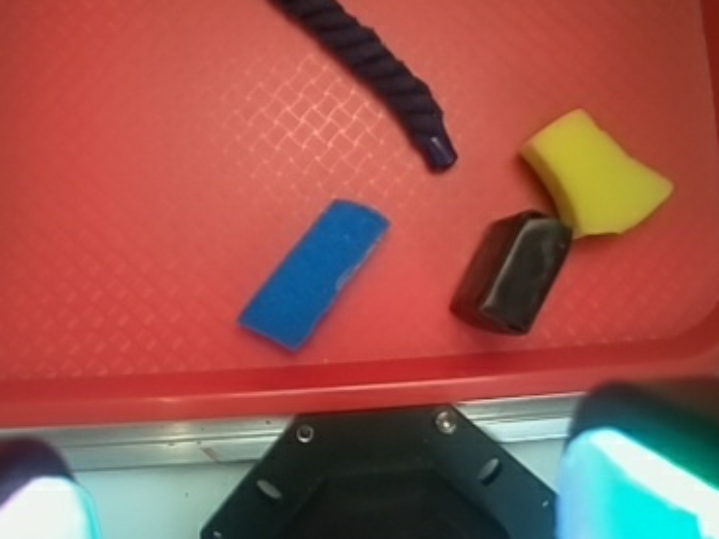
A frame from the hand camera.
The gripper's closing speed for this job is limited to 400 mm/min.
please estimate depth for pixel 183,433
Tell me briefly. Answer: The camera is 0.283 m from pixel 183,433.
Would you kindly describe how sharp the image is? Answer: Slightly soft and blurry
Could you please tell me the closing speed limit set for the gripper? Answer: The gripper's closing speed is limited to 400 mm/min.
Work out how far the black box near 510,274 is from the camera's viewpoint. Tell me briefly. Answer: 0.252 m or so.
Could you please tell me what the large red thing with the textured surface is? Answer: It looks like a red plastic tray with a raised rim.
Report the depth value at pixel 309,80. Tell me briefly. Answer: Approximately 0.291 m.
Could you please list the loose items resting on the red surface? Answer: Dark twisted rod, blue rectangular piece, yellow foam-like piece, black block
